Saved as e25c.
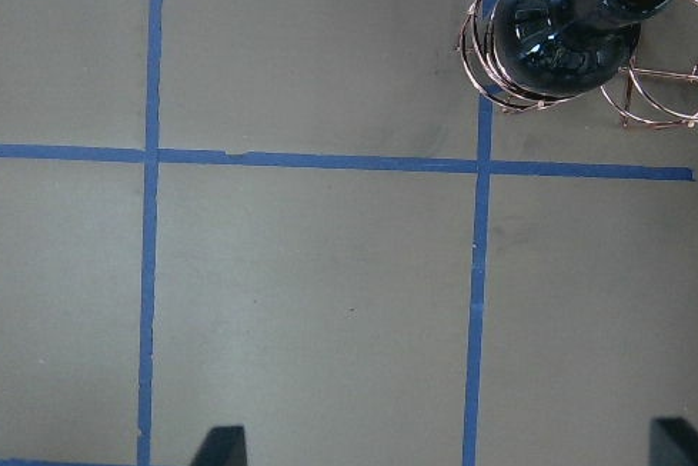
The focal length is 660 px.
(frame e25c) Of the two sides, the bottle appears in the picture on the right.
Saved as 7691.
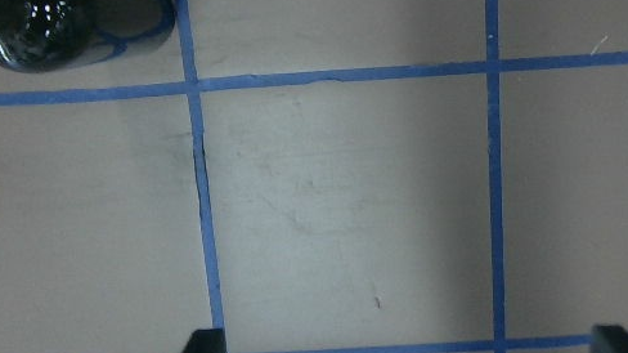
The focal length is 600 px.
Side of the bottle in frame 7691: left.
